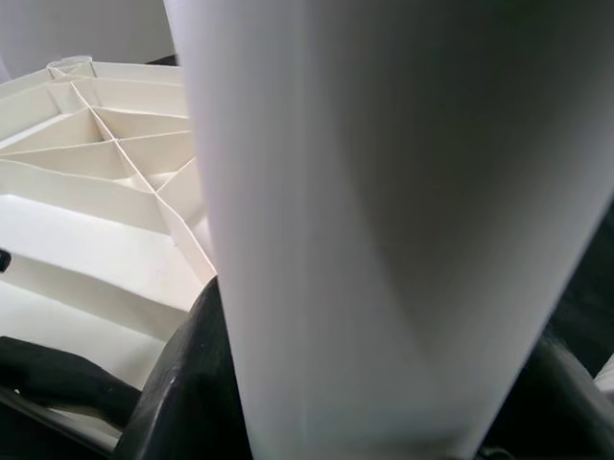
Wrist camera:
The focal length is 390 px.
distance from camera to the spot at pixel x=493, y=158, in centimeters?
4.4 centimetres
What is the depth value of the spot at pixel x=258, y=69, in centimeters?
4.3 centimetres
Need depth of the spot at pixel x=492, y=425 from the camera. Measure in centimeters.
6.2 centimetres
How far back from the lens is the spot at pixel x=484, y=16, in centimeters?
3.7 centimetres
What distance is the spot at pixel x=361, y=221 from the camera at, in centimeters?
4.8 centimetres
